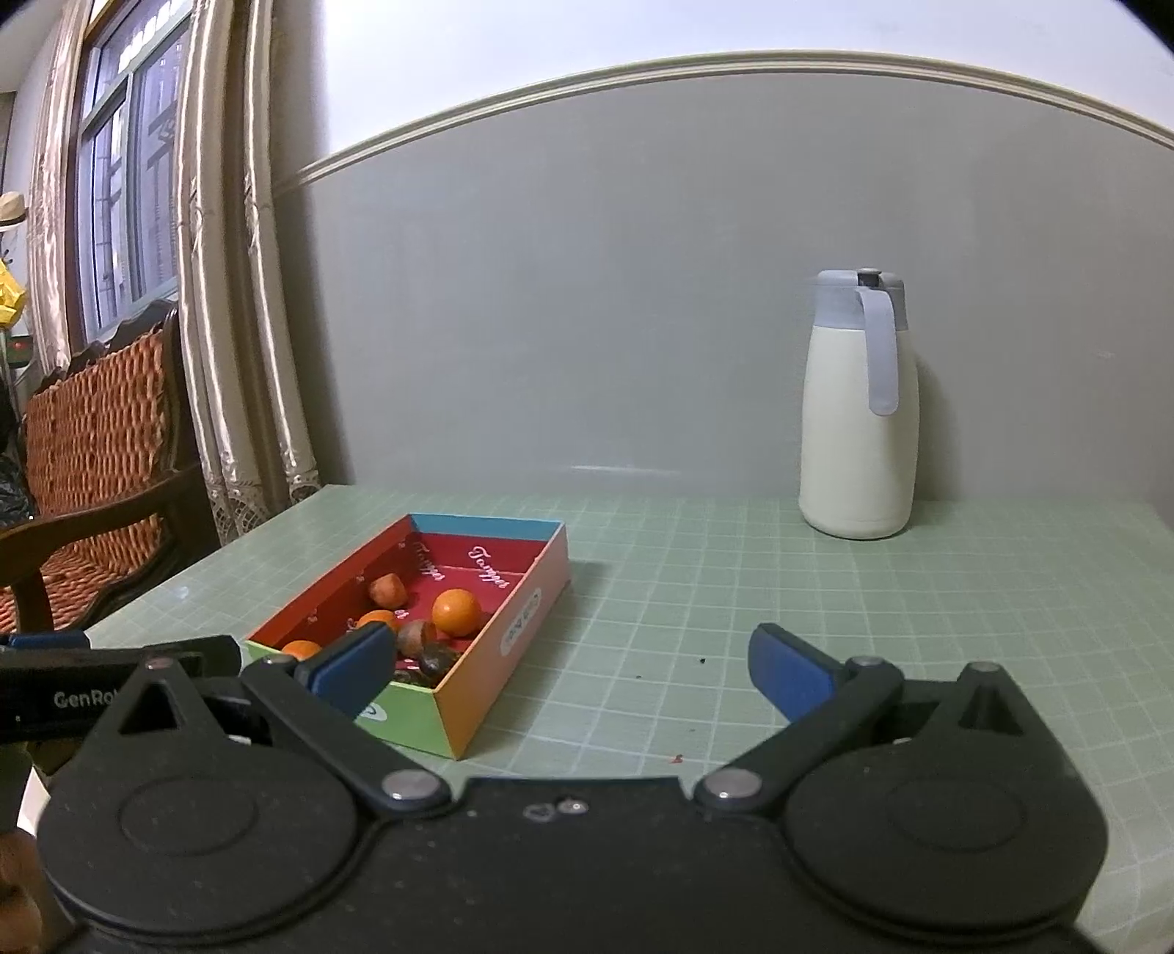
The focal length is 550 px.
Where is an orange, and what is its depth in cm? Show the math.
Position in the image: (454, 610)
Endpoints: (448, 633), (467, 591)
Size in the image = sqrt((467 - 448)**2 + (633 - 591)**2) = 46 px
Actual size ~ 3.6 cm
Distance = focal length * actual size / size in the image = 550 * 3.6 / 46 = 43.0 cm
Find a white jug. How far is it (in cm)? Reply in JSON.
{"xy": [858, 459], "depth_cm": 46.0}
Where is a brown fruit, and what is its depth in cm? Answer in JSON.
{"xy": [389, 594], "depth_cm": 44.3}
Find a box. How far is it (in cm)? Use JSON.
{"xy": [478, 555], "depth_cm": 50.8}
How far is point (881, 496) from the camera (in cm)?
46.6
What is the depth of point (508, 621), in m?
0.358
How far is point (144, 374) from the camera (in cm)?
80.8
